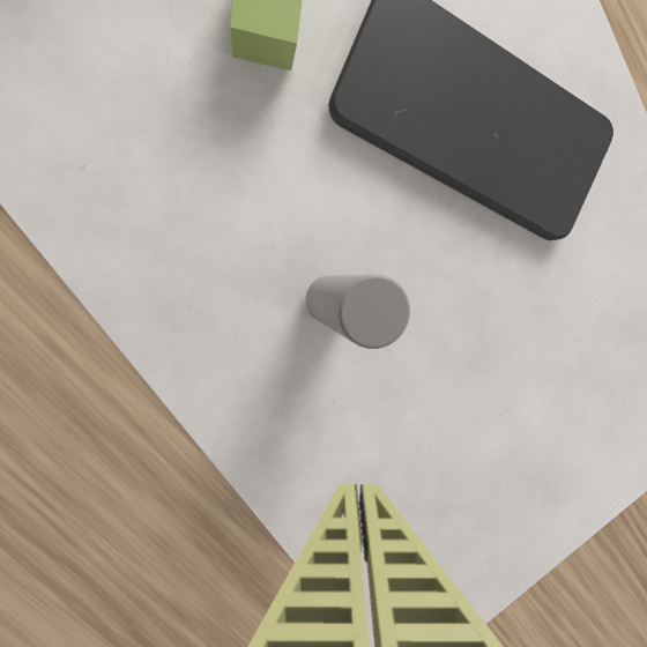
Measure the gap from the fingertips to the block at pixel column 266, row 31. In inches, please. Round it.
About 7 inches.
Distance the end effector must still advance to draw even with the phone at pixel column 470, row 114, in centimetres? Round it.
15 centimetres forward.
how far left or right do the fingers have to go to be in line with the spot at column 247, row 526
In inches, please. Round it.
Roughly 2 inches left.
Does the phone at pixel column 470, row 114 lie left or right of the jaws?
For the phone at pixel column 470, row 114, it's right.
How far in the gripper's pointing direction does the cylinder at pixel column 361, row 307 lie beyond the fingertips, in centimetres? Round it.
The cylinder at pixel column 361, row 307: 4 centimetres.
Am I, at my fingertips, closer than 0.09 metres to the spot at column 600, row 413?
Nope.
